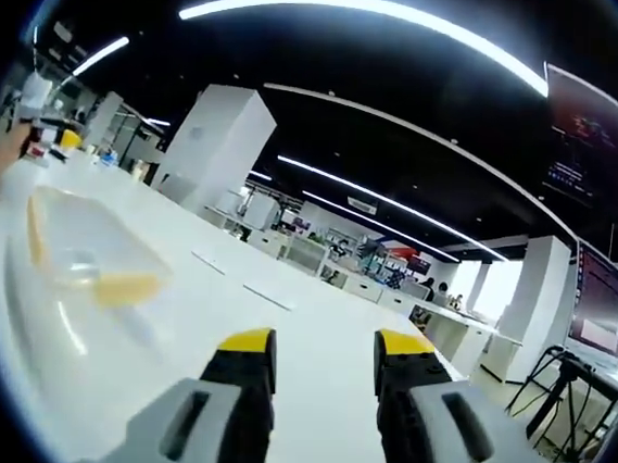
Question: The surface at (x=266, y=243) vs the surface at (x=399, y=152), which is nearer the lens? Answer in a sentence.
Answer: I'd say the surface at (x=266, y=243).

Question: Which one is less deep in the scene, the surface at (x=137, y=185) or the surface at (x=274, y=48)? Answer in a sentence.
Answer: The surface at (x=137, y=185) is in front.

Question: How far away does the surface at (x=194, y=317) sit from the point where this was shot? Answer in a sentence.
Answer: It's 0.9 ft away.

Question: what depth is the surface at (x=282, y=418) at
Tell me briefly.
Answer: Estimated at 0.5 ft.

